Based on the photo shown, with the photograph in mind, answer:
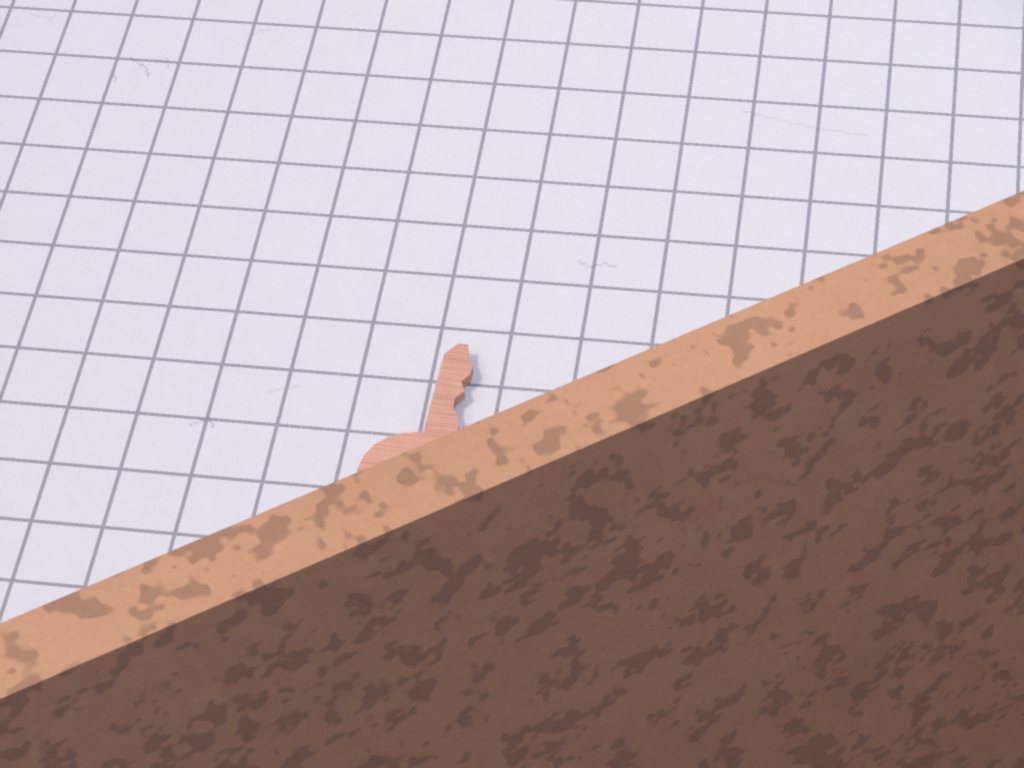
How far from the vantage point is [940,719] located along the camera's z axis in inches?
11.56

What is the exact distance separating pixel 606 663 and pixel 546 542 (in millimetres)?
23

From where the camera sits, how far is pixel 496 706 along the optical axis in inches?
9.81

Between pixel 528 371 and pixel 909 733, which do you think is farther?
pixel 528 371

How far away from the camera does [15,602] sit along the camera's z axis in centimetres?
49.1

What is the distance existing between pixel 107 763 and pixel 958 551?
0.09 meters

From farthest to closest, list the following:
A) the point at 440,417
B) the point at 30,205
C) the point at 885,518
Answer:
the point at 30,205 → the point at 440,417 → the point at 885,518

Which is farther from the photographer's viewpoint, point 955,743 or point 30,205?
point 30,205

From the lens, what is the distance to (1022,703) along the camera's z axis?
11.82 inches

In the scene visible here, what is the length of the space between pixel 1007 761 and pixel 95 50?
0.33 metres

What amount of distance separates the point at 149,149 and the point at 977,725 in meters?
0.31

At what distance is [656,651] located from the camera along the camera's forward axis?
256 millimetres

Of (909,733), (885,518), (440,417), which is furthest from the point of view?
(440,417)

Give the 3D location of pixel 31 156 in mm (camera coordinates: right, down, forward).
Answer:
(-100, -48, 564)

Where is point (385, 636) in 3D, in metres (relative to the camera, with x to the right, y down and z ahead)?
(-0.011, 0.022, 0.233)

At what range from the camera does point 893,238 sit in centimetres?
53.8

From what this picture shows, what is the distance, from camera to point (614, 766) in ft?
0.88

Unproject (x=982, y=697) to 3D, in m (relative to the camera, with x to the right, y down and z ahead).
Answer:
(0.051, 0.034, 0.295)

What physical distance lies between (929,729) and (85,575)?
23.5cm

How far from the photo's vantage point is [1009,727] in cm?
30.3

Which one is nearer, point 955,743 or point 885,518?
point 885,518

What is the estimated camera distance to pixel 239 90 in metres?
0.57
